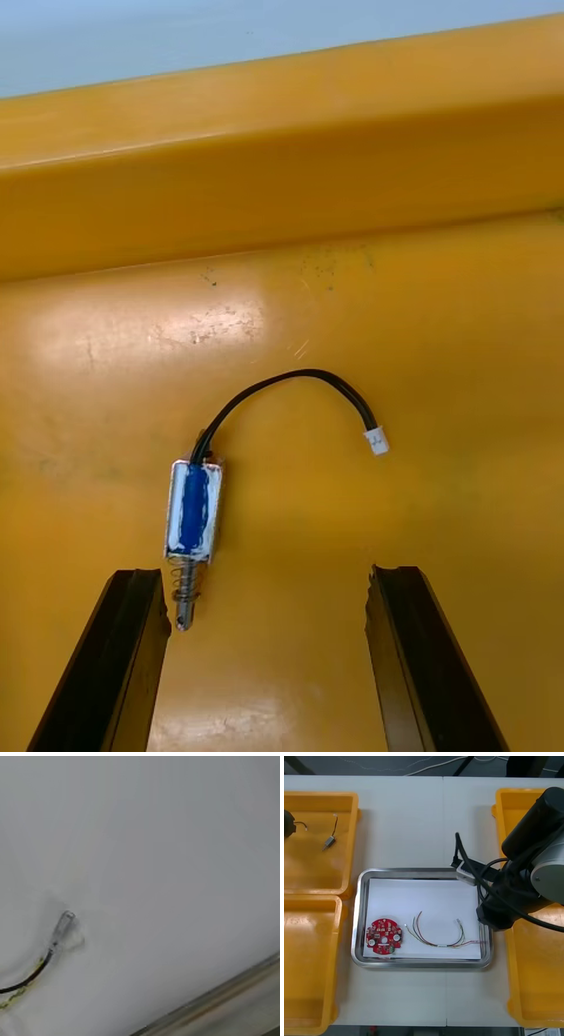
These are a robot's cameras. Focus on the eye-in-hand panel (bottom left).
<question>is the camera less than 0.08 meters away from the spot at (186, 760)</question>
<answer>No</answer>
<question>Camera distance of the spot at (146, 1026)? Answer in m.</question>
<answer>About 0.215 meters</answer>
